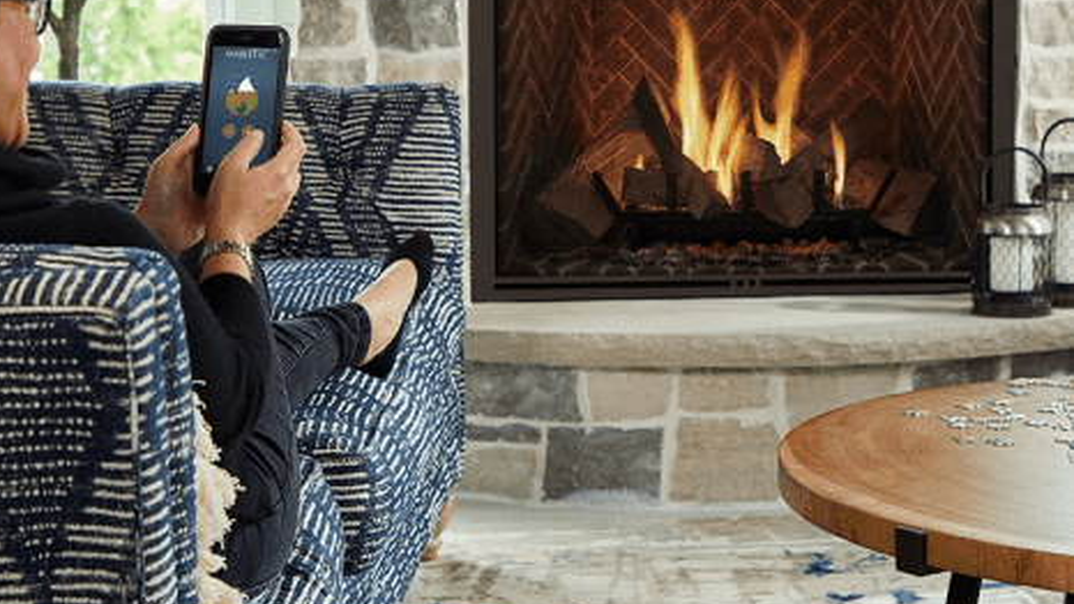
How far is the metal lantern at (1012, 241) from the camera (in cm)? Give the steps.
Endpoints: (1013, 146), (1011, 316)
Real size: about 33.3 cm
Size in the image = sqrt((1013 - 1011)^2 + (316 - 146)^2) = 170 px
Focal length: about 1460 px
Depth = focal length * real size / size in the image = 1460 * 33.3 / 170 = 286.0 cm
